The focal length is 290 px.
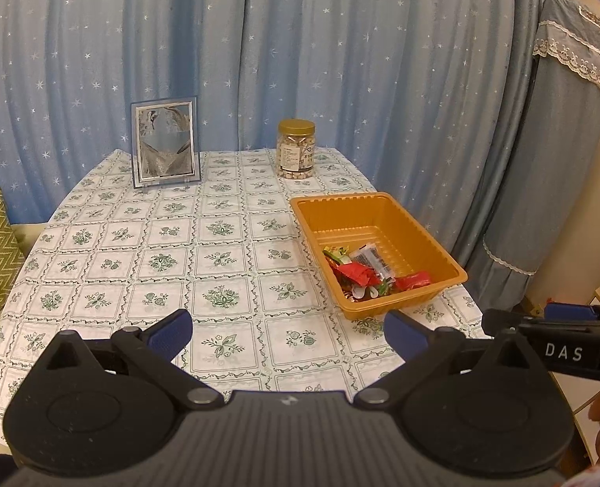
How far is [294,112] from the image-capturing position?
3.025ft

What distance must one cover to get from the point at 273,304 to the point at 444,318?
264 millimetres

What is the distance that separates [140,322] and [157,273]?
10.2 centimetres

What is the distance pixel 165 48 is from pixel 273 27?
1.123ft

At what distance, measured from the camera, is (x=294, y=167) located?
2.368 feet

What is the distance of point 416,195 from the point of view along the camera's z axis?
51.84 inches

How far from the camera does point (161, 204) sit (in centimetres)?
59.8

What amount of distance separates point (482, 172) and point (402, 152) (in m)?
0.50

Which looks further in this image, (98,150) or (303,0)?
(98,150)

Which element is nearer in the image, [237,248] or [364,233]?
[237,248]

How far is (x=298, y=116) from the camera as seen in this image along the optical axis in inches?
36.35

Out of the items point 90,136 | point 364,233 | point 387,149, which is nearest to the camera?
point 364,233

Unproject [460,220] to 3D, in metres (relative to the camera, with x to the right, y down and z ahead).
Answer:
(0.823, -0.117, 1.340)

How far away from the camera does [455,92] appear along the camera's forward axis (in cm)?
100.5

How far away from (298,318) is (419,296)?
6.92 inches

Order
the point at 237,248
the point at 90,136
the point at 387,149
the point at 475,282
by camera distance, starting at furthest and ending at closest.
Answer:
the point at 475,282 → the point at 387,149 → the point at 90,136 → the point at 237,248

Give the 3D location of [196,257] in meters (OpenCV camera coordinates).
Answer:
(-0.176, 0.024, 0.477)

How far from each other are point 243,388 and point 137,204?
487mm

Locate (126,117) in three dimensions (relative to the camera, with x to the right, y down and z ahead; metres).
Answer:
(-0.555, -0.409, 0.762)

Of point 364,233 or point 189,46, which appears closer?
point 364,233

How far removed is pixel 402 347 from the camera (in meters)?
0.11

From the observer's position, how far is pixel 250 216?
1.924ft

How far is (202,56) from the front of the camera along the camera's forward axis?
0.69 m
